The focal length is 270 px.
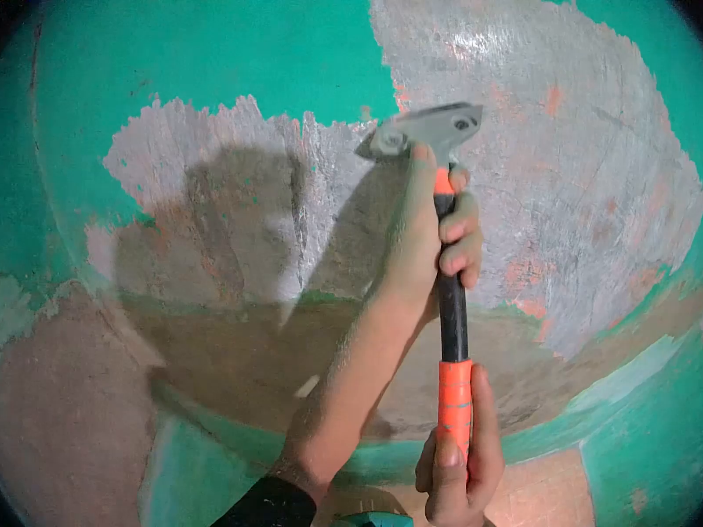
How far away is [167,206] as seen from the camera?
265mm

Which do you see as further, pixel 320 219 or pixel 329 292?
pixel 329 292

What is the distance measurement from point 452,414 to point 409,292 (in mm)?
93

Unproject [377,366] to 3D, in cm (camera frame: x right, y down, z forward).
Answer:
(2.2, 8.6, 21.3)

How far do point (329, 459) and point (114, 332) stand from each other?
515 mm

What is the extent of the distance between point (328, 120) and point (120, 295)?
455mm

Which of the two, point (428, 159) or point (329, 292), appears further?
point (329, 292)

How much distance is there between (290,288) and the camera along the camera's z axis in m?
0.340

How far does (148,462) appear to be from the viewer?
42.5 cm

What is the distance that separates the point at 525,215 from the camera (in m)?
0.261

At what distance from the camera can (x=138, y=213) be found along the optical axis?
0.266 metres

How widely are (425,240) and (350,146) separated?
0.404 feet

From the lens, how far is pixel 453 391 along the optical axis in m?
0.159

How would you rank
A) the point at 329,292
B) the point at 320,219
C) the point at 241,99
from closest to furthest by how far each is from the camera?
the point at 241,99 < the point at 320,219 < the point at 329,292

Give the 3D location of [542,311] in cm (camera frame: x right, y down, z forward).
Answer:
(30.3, 7.3, 34.6)

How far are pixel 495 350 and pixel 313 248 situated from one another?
348 millimetres

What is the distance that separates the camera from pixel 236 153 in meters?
0.235

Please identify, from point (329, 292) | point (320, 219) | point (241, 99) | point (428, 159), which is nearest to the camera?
point (428, 159)

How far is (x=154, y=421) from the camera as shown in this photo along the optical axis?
0.484 m

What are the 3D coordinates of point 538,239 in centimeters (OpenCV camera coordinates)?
(23.2, -3.2, 27.7)

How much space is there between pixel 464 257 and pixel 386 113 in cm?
14.3

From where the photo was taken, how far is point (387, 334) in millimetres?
198

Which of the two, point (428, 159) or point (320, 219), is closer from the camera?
point (428, 159)
